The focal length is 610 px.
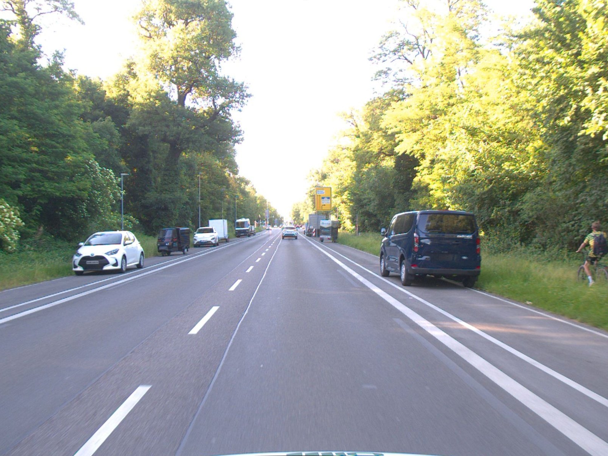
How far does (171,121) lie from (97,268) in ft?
134

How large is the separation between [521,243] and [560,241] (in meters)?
3.42

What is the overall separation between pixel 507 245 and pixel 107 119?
123 feet

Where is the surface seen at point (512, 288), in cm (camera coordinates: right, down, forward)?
(503, 139, 1482)

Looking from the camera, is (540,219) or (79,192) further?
(79,192)

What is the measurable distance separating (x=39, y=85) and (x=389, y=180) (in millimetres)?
31768

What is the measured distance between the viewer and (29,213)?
33.8 meters

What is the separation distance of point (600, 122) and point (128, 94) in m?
55.1

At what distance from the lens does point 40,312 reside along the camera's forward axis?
11.7 metres

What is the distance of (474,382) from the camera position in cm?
624

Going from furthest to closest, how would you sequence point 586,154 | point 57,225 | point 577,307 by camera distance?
point 57,225 → point 586,154 → point 577,307

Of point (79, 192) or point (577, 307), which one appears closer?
point (577, 307)

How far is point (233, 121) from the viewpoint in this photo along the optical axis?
203ft

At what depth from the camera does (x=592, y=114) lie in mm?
18170

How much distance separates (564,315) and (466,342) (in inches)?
160

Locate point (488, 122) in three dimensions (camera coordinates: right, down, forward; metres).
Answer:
(8.73, -4.77, 29.08)

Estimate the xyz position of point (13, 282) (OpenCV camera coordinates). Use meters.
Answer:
(-8.56, 1.54, 18.08)

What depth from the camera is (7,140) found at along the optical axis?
27339mm

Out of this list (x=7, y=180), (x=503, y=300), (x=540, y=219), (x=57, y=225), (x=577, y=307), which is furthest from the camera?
(x=57, y=225)

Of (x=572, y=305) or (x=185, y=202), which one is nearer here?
(x=572, y=305)

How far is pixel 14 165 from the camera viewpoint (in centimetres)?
2921

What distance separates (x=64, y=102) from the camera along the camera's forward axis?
35165 millimetres

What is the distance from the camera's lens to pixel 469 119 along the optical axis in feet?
100
